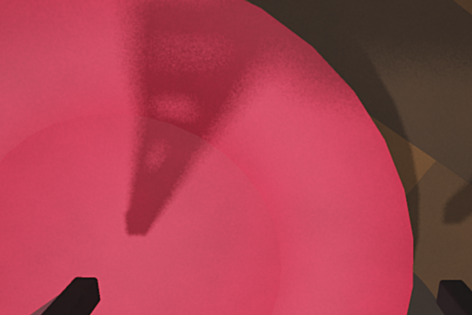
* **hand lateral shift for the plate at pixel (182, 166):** left by 3 cm
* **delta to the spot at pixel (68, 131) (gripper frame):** left by 6 cm, up by 4 cm and forward by 2 cm
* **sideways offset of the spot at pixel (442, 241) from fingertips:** right by 6 cm
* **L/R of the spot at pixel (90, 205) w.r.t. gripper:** left
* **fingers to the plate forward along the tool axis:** 2 cm
